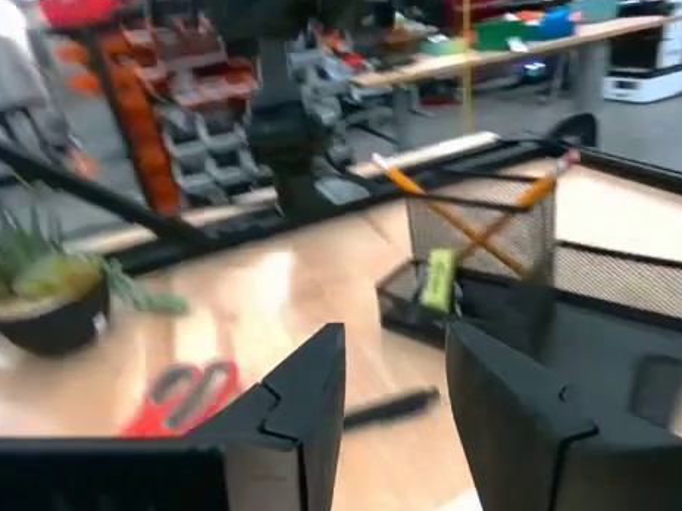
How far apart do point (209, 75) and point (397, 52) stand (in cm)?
101.9

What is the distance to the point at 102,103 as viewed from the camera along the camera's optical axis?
2.24m

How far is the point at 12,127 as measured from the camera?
3.54m

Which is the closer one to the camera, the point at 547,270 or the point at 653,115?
the point at 547,270

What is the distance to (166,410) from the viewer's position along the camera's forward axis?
0.33 metres

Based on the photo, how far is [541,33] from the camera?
2326mm

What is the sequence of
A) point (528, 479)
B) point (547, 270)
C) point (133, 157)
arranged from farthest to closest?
point (133, 157) → point (547, 270) → point (528, 479)

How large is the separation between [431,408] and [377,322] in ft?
0.35

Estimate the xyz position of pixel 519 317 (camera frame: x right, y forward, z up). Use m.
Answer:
(0.131, 0.344, -0.046)

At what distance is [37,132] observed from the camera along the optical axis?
3.63 meters

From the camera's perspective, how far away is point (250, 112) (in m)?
0.54

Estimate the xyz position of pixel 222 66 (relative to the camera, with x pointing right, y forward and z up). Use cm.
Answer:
(-51.2, 206.7, 81.8)

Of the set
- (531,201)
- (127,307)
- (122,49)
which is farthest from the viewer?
(122,49)

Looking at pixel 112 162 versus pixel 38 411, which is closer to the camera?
pixel 38 411

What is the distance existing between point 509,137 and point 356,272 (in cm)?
38.1

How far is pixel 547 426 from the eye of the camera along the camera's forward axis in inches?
2.41

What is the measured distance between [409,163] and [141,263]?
1.330 feet

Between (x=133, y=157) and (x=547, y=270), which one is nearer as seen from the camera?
(x=547, y=270)

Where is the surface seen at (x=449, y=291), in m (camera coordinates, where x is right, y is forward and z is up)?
(0.082, 0.360, -0.027)

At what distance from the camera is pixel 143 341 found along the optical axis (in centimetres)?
42.9

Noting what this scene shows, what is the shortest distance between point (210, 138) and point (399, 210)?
5.369ft

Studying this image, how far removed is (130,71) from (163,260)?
6.174ft

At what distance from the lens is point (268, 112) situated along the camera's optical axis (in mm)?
537
